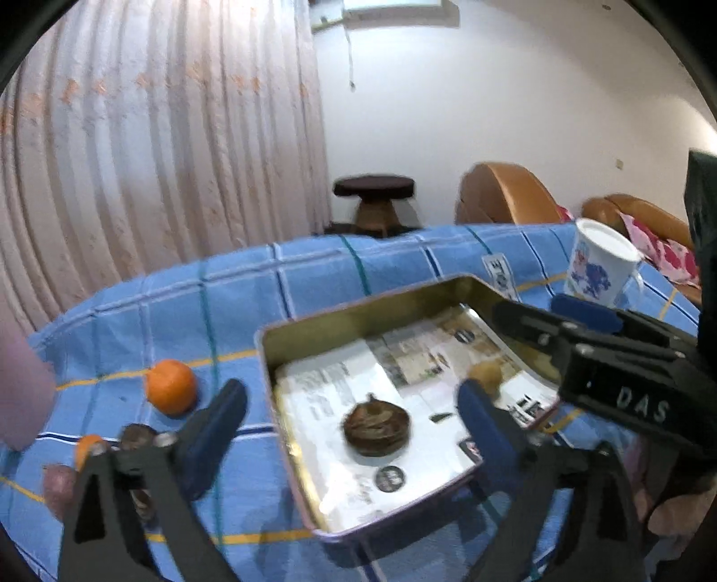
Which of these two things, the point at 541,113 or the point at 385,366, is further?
the point at 541,113

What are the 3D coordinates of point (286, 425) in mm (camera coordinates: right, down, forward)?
(-45, 84, 177)

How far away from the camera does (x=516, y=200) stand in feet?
3.17

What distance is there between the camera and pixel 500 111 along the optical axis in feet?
5.25

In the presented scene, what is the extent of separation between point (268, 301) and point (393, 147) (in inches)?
90.89

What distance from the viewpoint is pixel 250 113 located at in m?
1.21

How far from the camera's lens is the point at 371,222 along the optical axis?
1.95 meters

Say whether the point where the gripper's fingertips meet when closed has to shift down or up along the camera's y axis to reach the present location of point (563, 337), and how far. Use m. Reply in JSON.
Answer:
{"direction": "up", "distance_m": 0.022}

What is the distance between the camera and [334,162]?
2229mm

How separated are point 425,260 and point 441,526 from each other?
0.779 ft

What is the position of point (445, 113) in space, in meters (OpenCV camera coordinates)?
(0.788, -1.608, 1.763)

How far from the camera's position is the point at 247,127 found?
4.049 ft

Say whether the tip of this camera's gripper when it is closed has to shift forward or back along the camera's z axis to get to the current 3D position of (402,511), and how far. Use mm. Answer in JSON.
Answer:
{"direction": "back", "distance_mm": 40}

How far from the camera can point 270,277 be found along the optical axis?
254 mm

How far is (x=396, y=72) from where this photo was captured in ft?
5.37

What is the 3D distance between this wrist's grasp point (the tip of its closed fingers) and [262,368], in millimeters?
63

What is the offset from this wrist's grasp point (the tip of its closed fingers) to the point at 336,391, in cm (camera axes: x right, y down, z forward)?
(-1.0, 3.0, 7.2)

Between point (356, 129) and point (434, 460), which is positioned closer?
point (434, 460)

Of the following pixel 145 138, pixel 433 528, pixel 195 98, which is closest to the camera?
pixel 433 528

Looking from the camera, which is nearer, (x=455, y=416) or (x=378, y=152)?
(x=455, y=416)

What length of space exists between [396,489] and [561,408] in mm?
145

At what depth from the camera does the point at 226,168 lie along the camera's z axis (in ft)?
3.72

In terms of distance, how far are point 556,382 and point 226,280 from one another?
31.2 cm

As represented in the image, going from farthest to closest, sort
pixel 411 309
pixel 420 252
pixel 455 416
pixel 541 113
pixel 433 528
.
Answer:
pixel 541 113, pixel 420 252, pixel 411 309, pixel 455 416, pixel 433 528

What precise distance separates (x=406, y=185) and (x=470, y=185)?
453 mm

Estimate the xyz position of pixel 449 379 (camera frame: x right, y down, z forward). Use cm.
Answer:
(7.8, 5.8, 20.3)

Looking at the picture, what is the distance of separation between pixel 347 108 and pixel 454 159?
101.6 cm
